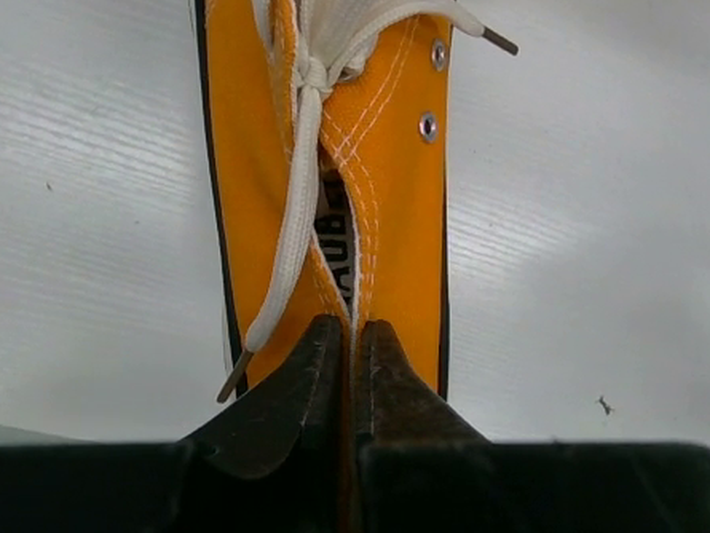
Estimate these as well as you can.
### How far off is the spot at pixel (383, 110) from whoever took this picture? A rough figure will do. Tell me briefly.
I'd estimate 144mm.

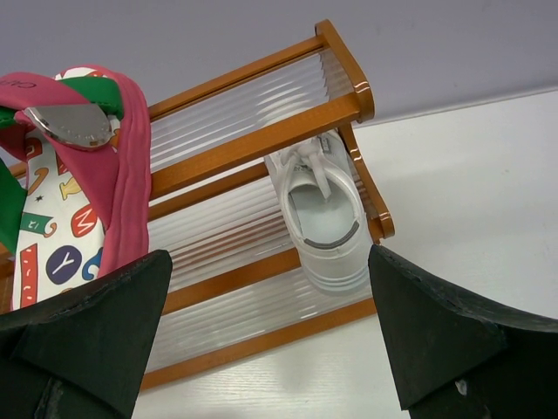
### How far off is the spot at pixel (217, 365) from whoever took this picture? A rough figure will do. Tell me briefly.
I'd estimate 463mm.

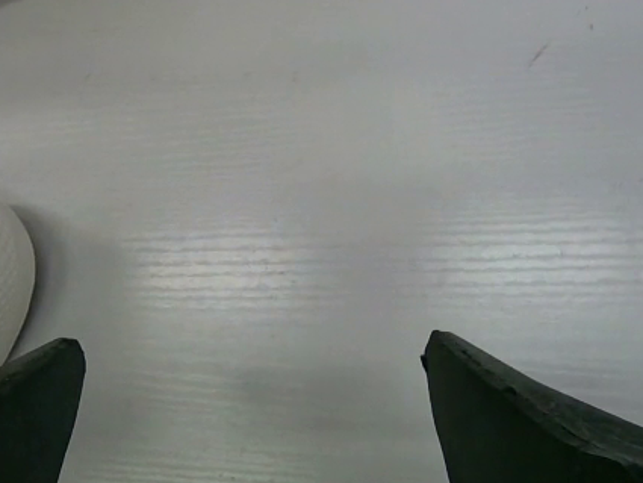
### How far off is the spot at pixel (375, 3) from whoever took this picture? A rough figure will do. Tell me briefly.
I'd estimate 253mm.

